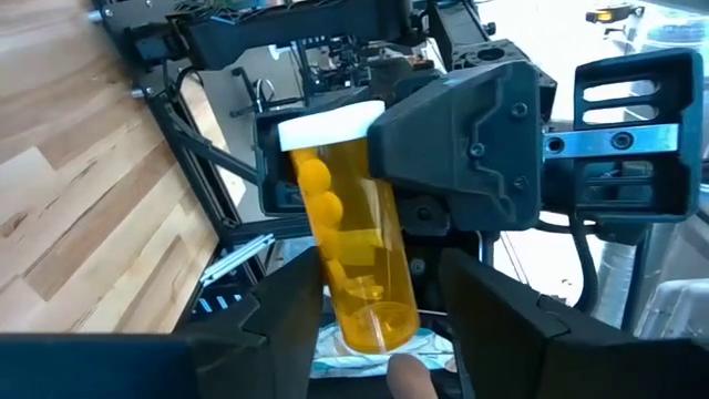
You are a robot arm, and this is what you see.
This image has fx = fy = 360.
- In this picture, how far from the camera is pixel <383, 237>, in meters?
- The camera is 0.109 meters from pixel <383, 237>.
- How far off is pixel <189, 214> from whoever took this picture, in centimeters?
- It's about 63.4 centimeters away.
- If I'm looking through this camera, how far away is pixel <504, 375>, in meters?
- I'd estimate 0.073 meters.
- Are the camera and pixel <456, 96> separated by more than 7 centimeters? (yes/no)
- yes
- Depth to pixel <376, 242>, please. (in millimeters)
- Its depth is about 109 millimeters.
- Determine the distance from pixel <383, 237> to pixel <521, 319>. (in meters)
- I'd say 0.049 meters.
